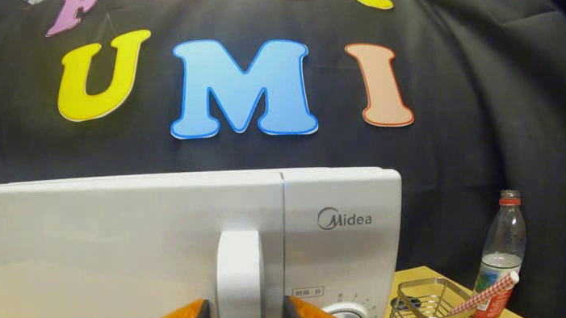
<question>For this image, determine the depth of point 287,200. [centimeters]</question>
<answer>12.9 centimeters</answer>
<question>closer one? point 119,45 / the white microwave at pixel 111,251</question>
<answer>the white microwave at pixel 111,251</answer>
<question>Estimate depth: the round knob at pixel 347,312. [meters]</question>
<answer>0.125 meters</answer>
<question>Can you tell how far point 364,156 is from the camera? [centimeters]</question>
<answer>61.7 centimeters</answer>
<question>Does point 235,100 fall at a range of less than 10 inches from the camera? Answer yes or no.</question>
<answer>no</answer>
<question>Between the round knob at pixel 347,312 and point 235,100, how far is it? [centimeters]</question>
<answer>56.0 centimeters</answer>
